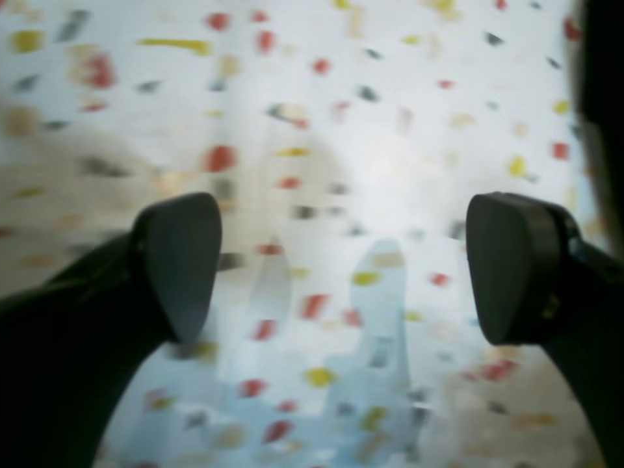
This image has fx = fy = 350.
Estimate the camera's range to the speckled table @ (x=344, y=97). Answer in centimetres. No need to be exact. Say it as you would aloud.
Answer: seventeen centimetres
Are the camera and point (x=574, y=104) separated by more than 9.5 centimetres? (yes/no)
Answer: yes
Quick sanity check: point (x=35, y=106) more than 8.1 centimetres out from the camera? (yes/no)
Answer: yes
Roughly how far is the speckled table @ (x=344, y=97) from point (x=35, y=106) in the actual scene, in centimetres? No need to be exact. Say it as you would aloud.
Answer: thirteen centimetres
